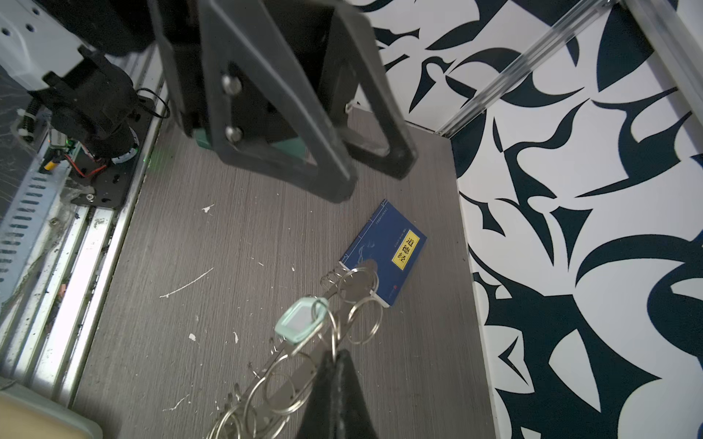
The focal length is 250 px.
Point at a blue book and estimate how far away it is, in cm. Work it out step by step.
Pixel: (389, 241)
Opposite edges: (359, 234), (409, 270)
Size in pixels = √((409 − 359)² + (270 − 234)²) = 62 px
Physical size ≈ 13.1 cm
Distance = focal length × physical size ÷ size in pixels = 250 × 13.1 ÷ 62 = 52.8 cm
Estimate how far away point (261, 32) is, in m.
0.089
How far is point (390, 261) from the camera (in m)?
0.516
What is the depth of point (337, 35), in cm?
12.1
